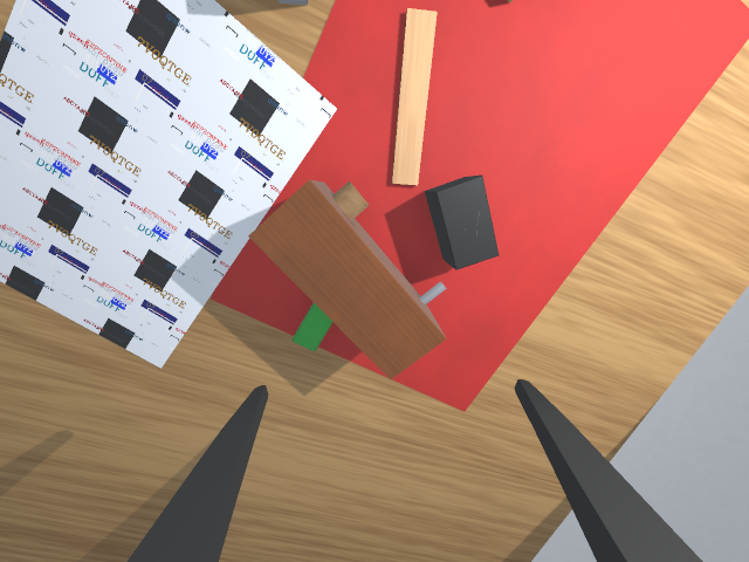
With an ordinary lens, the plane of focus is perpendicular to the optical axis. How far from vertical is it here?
72°
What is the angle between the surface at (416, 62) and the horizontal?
0°
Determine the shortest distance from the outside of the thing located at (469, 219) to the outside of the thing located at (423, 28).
0.8 cm
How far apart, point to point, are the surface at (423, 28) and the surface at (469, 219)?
14.3 cm
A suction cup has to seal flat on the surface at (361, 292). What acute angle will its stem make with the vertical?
0°
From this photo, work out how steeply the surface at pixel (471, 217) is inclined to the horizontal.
0°
